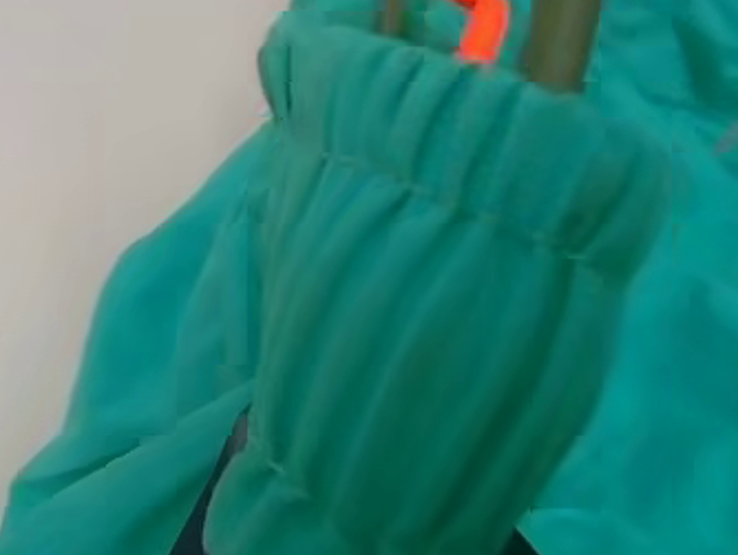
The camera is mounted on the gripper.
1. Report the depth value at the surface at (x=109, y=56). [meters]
roughly 0.285 meters
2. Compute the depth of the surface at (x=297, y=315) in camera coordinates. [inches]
roughly 2.4 inches
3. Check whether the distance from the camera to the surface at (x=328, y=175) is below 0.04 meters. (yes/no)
no
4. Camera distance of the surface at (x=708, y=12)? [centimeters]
roughly 21.3 centimeters
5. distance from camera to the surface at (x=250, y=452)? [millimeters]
roughly 64 millimeters
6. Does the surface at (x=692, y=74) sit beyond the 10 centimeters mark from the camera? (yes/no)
yes
